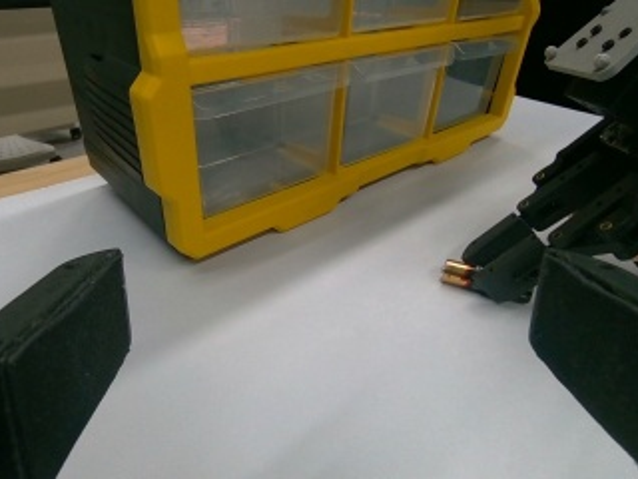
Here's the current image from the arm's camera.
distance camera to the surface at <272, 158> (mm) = 286
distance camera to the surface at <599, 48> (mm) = 213
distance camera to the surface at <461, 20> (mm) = 359
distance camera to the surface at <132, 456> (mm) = 163
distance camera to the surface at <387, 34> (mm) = 300
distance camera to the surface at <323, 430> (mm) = 181
